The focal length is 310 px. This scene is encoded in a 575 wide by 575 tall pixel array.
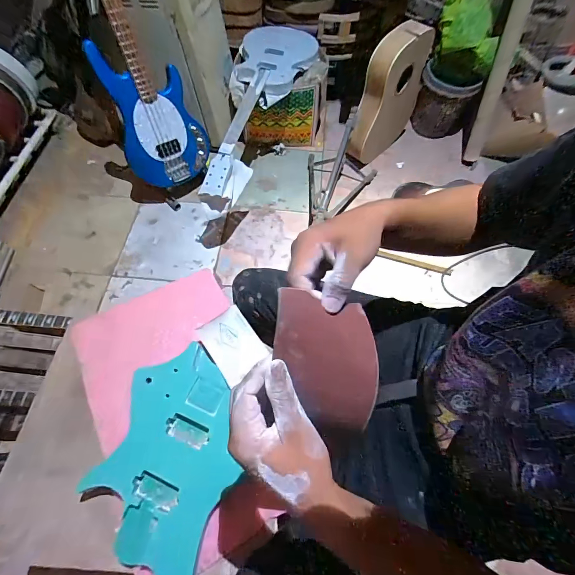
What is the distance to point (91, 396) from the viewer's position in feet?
2.045

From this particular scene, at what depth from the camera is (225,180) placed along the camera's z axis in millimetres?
1059

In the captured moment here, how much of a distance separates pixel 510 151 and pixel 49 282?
2.064 meters

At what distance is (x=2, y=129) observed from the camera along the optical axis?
1341mm

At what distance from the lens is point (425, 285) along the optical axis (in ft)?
4.119

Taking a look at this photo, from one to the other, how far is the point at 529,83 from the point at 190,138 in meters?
1.466

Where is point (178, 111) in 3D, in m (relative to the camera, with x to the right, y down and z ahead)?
(-0.418, -0.673, 1.182)

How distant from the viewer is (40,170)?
1410mm

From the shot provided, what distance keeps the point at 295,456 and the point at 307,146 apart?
1599 millimetres

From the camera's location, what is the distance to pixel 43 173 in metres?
1.401

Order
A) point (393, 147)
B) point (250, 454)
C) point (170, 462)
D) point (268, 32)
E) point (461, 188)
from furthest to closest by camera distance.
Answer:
point (393, 147) > point (268, 32) > point (170, 462) > point (461, 188) > point (250, 454)

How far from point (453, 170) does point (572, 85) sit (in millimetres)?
522

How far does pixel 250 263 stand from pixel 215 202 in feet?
0.949

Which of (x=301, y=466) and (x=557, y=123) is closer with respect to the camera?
(x=301, y=466)

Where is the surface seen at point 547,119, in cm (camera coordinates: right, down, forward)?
(110.5, -71.3, 131.3)

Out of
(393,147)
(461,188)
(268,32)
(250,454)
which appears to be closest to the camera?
(250,454)

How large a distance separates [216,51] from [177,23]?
0.264 m

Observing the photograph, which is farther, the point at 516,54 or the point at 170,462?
the point at 516,54

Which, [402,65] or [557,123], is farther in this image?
[557,123]

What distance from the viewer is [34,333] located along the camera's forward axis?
3.316ft

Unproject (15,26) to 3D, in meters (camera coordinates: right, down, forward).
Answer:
(-1.254, -1.202, 1.426)

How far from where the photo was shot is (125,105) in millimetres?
1109

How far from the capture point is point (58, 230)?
131.2cm
